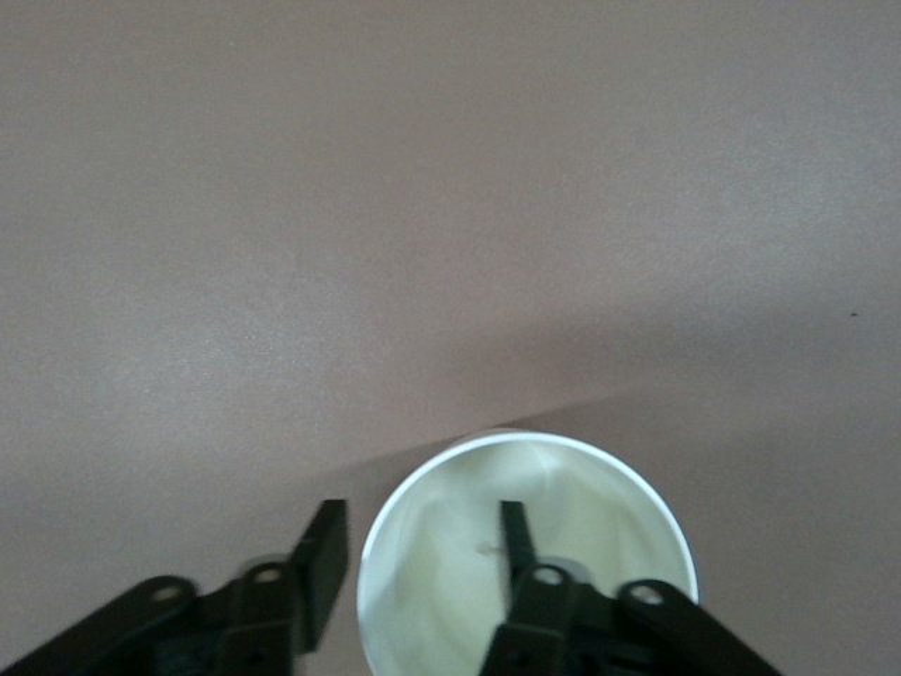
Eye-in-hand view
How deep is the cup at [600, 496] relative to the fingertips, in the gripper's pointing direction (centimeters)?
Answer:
1.8 centimeters
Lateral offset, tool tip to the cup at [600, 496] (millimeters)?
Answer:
right by 59 millimeters
